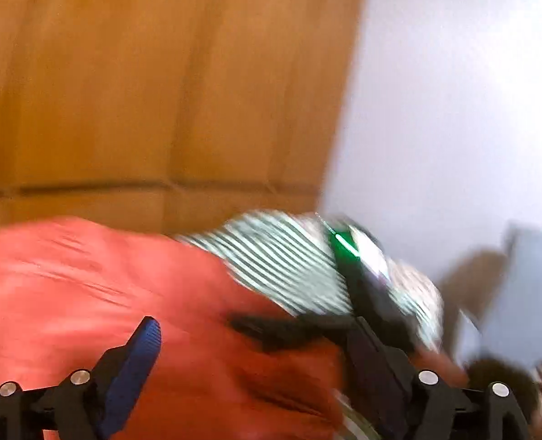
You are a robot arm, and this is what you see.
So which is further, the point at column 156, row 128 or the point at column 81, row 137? The point at column 156, row 128
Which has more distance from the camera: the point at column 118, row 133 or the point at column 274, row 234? The point at column 274, row 234
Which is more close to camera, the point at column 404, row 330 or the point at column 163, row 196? The point at column 404, row 330
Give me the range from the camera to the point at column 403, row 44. 1024 mm
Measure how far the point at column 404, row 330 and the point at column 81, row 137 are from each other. 576 mm
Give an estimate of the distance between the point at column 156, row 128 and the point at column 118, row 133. 88 mm
